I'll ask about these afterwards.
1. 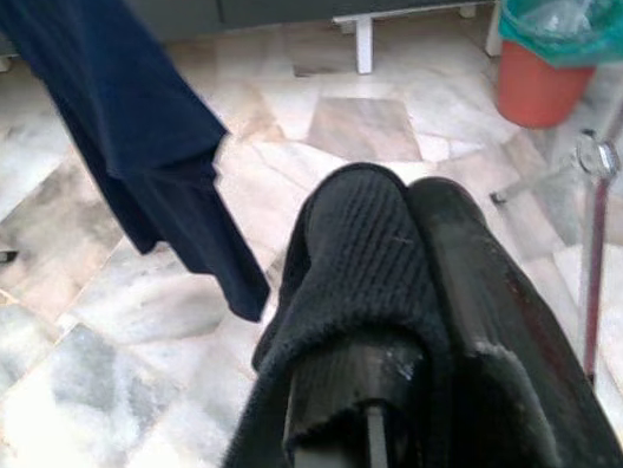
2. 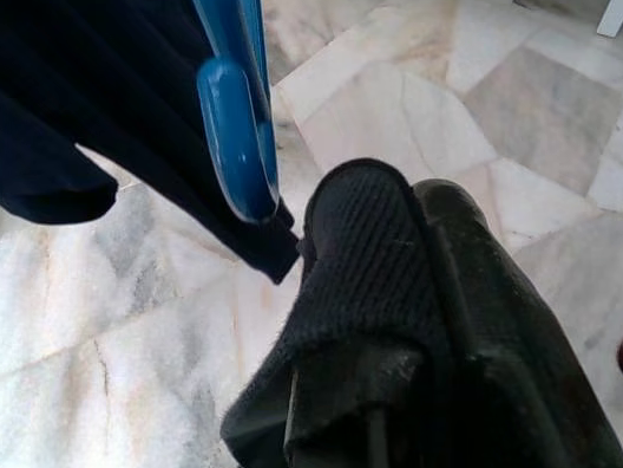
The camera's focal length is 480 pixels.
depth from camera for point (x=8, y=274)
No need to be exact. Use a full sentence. The camera's distance to point (x=8, y=274) comes out to 0.88 metres.
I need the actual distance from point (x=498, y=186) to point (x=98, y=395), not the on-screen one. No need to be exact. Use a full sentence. The straight-line distance between point (x=498, y=186) and point (x=98, y=395) is 0.74 metres.
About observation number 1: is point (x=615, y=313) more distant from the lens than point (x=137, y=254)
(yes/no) No.
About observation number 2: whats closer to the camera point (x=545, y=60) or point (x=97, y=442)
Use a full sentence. Checking point (x=545, y=60) against point (x=97, y=442), the one with less depth is point (x=97, y=442).
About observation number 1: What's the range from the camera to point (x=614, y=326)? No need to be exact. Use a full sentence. Judging by eye, point (x=614, y=326) is 0.81 metres from the camera.
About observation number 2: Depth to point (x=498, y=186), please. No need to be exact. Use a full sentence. The scene depth at point (x=498, y=186) is 0.81 metres.
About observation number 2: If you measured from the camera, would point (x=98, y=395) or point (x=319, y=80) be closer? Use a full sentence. Measured from the camera, the closer of point (x=98, y=395) and point (x=319, y=80) is point (x=98, y=395).
